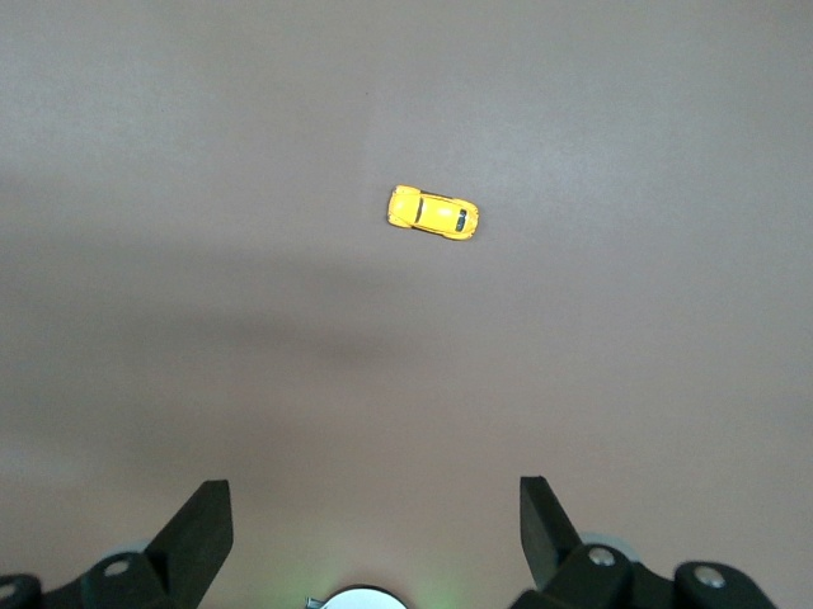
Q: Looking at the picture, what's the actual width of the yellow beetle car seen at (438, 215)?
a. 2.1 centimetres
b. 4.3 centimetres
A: b. 4.3 centimetres
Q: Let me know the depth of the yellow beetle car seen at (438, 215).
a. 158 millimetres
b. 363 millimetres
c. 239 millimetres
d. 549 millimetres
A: d. 549 millimetres
